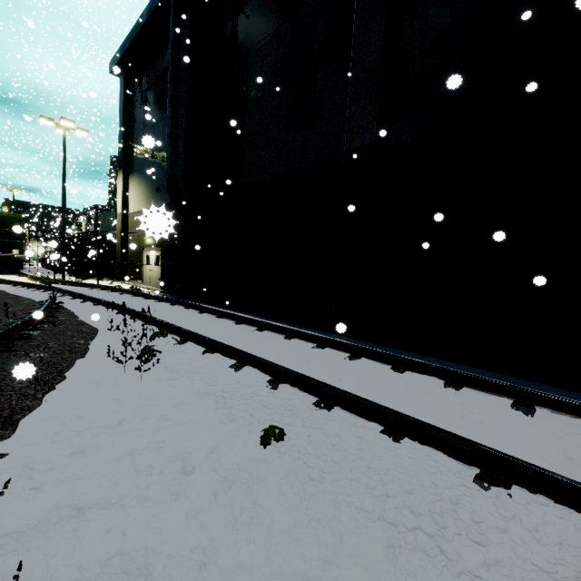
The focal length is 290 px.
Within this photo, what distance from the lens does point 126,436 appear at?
2822 mm

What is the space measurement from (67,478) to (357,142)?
329 inches

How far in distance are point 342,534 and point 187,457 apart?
4.63ft

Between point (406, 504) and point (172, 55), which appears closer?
point (406, 504)

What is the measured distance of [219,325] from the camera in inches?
301

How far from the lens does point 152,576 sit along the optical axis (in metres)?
1.58

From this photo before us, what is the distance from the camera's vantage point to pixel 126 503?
2.05 meters

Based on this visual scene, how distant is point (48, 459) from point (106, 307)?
23.6ft

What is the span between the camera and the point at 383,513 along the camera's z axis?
207 cm

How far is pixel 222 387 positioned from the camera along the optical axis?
13.1ft

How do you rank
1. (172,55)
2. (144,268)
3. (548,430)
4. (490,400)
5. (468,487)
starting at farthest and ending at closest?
1. (144,268)
2. (172,55)
3. (490,400)
4. (548,430)
5. (468,487)

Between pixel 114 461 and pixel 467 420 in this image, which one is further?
pixel 467 420

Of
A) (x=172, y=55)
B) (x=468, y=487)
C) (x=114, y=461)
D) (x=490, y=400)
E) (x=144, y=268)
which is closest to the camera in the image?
(x=468, y=487)

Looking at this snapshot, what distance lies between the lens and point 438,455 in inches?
102

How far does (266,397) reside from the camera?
12.1 feet

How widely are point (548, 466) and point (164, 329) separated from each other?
20.0 feet

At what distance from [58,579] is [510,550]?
261 cm

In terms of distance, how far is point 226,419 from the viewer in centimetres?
325

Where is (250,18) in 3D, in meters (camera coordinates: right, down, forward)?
(-1.62, -10.91, 11.66)

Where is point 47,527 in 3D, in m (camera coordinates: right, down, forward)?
(-1.52, 1.49, 1.82)

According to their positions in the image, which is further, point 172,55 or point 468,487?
point 172,55

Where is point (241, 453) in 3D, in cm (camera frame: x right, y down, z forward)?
(-46, 150, 268)

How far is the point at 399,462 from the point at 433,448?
43 cm
